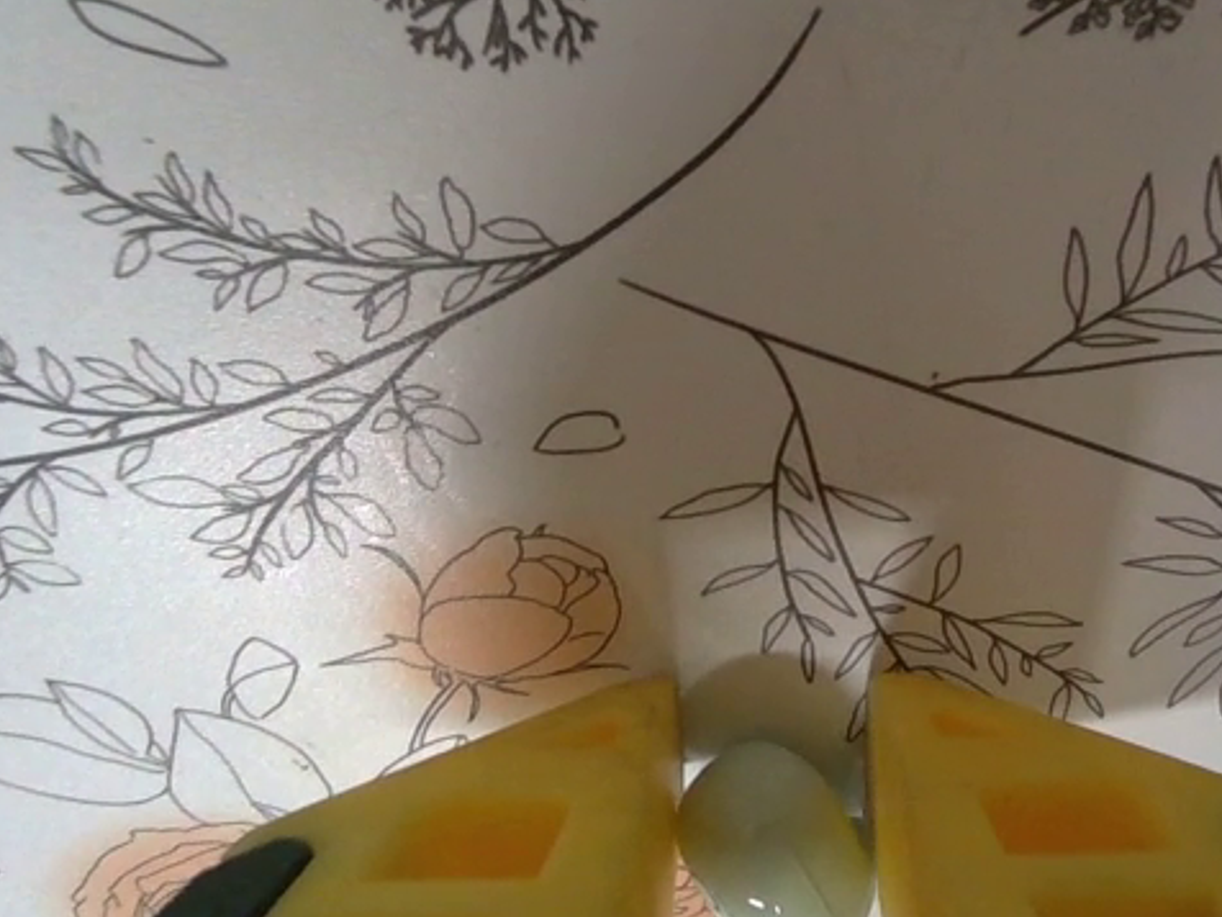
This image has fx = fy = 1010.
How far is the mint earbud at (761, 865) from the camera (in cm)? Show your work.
Physical span ≈ 1.4 cm
Edge pixels: (711, 902), (845, 806)
Span in pixels = sqrt((845 - 711)^2 + (902 - 806)^2) = 165 px
Distance = focal length * physical span / span in pixels = 1010 * 1.4 / 165 = 8.6 cm
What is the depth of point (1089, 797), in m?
0.07
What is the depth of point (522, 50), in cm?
6.3
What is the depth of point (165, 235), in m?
0.07
